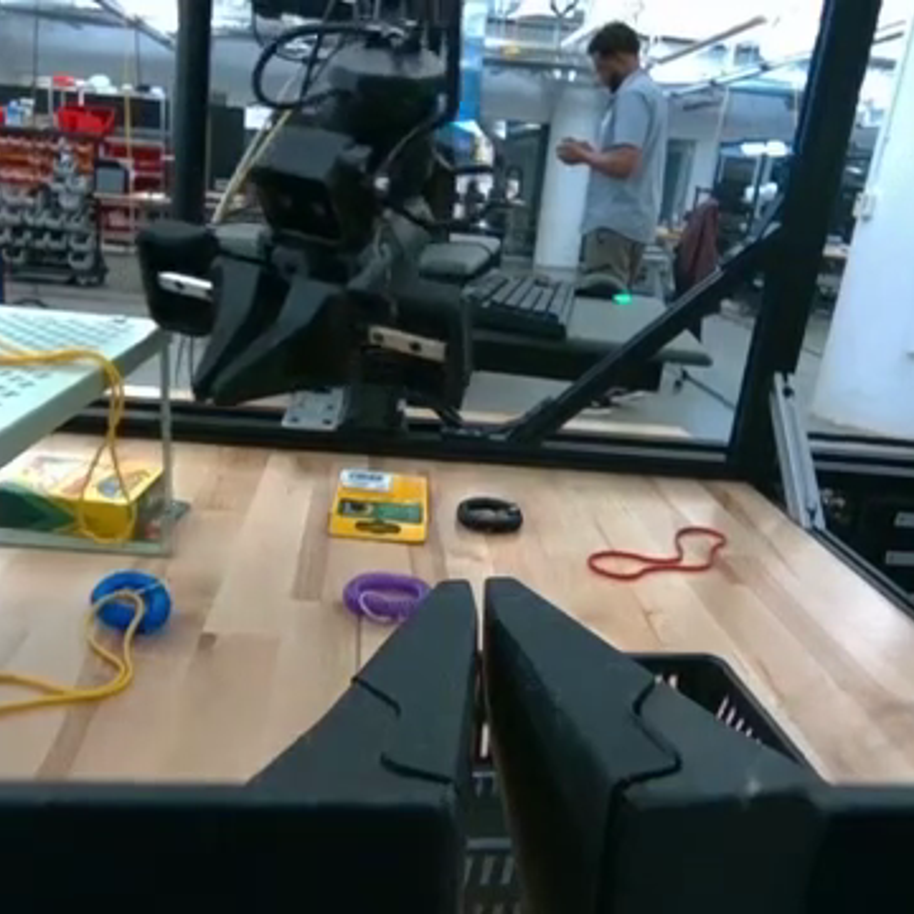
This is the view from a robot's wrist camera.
> How far are the gripper fingertips from the purple coil? In cm, please. Roughly is fine.
40
> Alignment to the basket located at (699, 674), two components please: lateral and vertical. In cm, please. Roughly is fine. Count right and up as positive.
(12, -16)
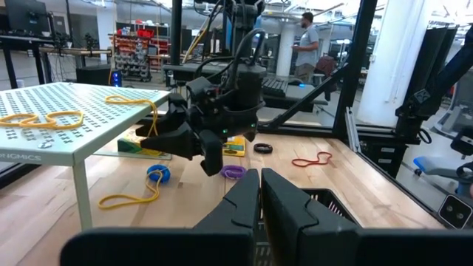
> How far are the gripper fingertips from the basket located at (334, 202)? In cm, please. Roughly is fine.
28
